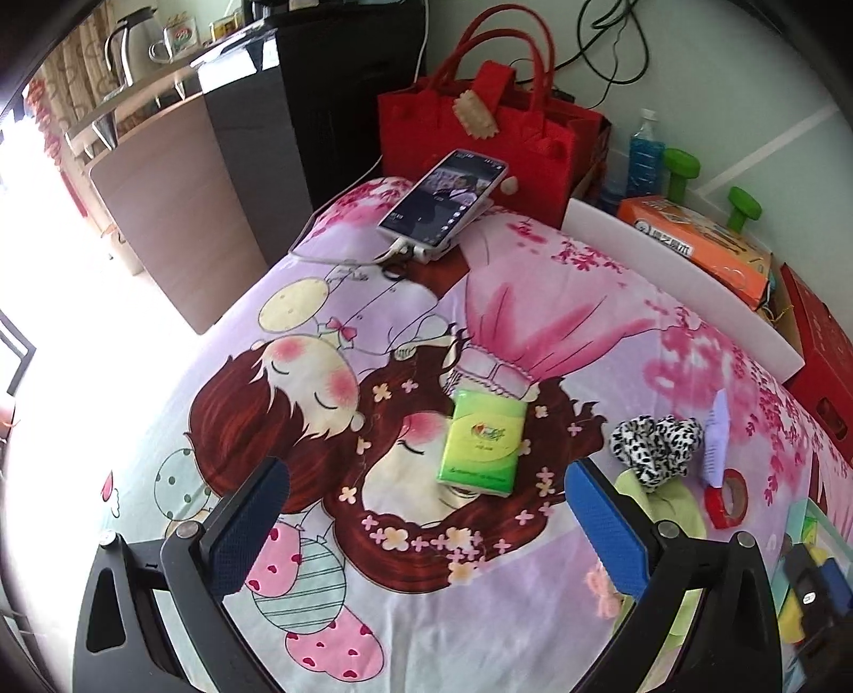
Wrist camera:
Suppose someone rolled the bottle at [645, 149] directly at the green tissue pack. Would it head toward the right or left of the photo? left
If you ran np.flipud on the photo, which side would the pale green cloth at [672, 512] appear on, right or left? right
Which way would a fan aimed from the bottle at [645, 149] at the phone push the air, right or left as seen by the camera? left
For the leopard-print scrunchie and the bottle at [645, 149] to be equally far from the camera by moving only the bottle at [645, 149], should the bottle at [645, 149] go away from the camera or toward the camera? toward the camera
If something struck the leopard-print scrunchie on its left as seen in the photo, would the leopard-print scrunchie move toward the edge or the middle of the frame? the edge
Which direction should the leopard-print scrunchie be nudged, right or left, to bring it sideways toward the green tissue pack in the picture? left
